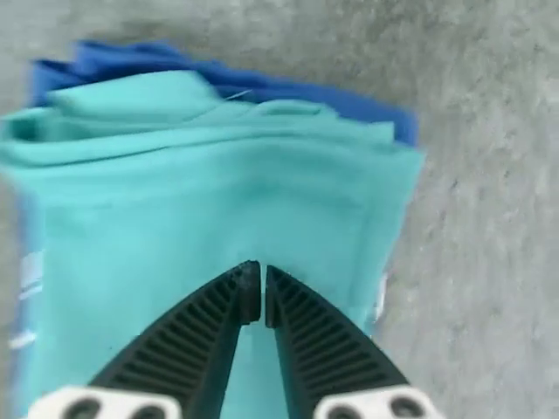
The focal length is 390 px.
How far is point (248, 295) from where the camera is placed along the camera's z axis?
12.2cm

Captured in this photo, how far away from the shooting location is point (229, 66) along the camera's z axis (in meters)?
0.17

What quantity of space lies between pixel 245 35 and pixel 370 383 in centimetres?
15.0

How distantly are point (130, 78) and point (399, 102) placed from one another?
4.64 inches

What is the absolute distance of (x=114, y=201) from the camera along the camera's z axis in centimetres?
15.0

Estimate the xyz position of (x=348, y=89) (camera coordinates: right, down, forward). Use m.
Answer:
(0.028, -0.056, 0.183)

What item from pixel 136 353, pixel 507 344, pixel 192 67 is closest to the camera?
pixel 136 353

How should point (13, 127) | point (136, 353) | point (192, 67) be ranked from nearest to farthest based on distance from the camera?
point (136, 353) → point (13, 127) → point (192, 67)

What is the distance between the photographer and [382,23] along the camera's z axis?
180mm

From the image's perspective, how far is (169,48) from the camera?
0.551 ft

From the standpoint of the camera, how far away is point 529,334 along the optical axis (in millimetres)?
216

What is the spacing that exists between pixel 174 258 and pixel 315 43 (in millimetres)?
113

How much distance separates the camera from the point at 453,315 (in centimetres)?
20.8

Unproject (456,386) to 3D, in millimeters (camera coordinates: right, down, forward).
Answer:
(92, 96, 215)

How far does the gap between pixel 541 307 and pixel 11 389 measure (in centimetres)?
27.1

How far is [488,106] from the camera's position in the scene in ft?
0.63

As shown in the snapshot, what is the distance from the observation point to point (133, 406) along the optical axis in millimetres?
71

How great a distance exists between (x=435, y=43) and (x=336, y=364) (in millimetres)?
158

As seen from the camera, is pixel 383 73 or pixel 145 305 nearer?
pixel 145 305

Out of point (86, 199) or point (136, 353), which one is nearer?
point (136, 353)

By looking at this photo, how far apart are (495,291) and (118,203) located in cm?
18.9

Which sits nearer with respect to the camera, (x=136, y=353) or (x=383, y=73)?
(x=136, y=353)

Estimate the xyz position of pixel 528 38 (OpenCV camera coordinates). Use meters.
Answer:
(0.115, -0.082, 0.188)
